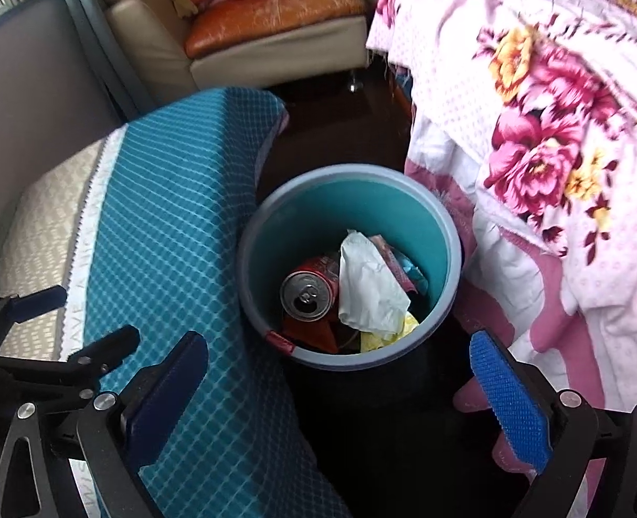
[request] If I'm looking through this camera, how far away is pixel (442,340)?
[reply] 53.1 cm
[request] What's the camera depth reading for pixel (392,272)?
[reply] 39.6 cm
[request] Less than 16 cm between the lens and pixel (512,308)?
[reply] No
[request] What is the distance between pixel (437,430) and pixel (512,308), measured point to point?
[reply] 25.8 cm
[request] distance from camera to pixel (437,430)?
[reply] 47.5 cm
